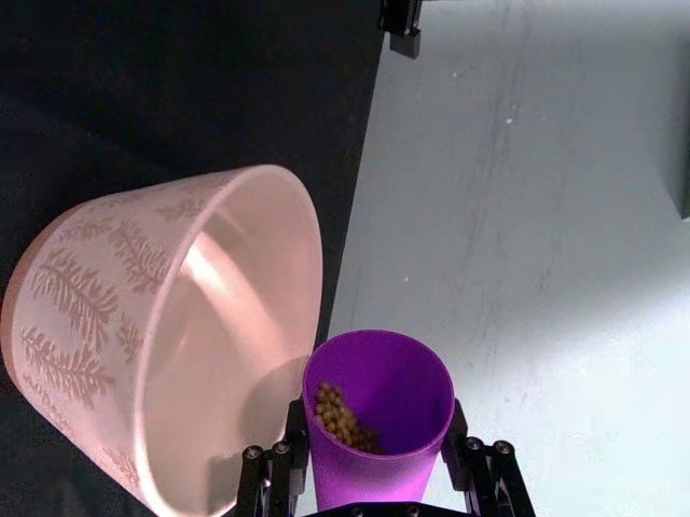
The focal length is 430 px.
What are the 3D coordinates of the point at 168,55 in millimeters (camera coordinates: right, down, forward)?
(-82, -96, 198)

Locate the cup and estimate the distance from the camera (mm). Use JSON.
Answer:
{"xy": [377, 425], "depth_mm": 173}

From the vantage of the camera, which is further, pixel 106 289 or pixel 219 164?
pixel 219 164

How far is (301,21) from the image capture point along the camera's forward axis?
328 mm

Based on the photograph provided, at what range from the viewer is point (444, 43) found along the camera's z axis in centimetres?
82.6

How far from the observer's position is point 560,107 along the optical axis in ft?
2.478

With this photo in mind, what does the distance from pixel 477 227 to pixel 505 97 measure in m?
0.251

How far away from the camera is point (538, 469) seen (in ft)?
2.268

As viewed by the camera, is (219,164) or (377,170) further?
(377,170)

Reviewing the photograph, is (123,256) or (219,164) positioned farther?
(219,164)

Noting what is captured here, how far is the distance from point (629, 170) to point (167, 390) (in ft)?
2.603

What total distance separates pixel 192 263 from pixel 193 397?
0.218 ft

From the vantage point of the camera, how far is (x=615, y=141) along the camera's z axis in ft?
2.378

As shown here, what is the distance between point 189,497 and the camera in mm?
141

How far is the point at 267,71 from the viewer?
290mm

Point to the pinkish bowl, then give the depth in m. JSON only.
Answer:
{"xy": [130, 357], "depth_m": 0.105}

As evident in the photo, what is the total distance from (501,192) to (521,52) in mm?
271

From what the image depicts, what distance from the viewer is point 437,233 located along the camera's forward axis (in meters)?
0.783

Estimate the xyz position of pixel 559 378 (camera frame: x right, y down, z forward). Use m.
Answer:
(0.357, 0.199, 0.701)
